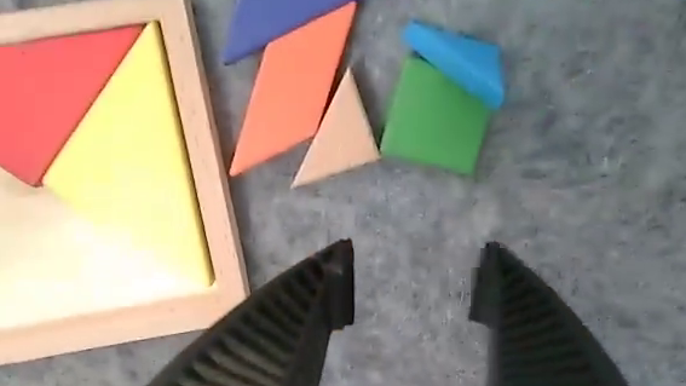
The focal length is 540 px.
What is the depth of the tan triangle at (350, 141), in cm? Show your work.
Actual size ≈ 2.3 cm
Endpoints: (319, 127), (378, 155)
Apparent size = √((378 - 319)² + (155 - 127)²) = 65 px
Distance = focal length · actual size / apparent size = 540 · 2.3 / 65 = 19.1 cm
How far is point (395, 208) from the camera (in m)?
0.20
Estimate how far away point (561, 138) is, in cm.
20.3
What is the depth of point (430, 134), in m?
0.20
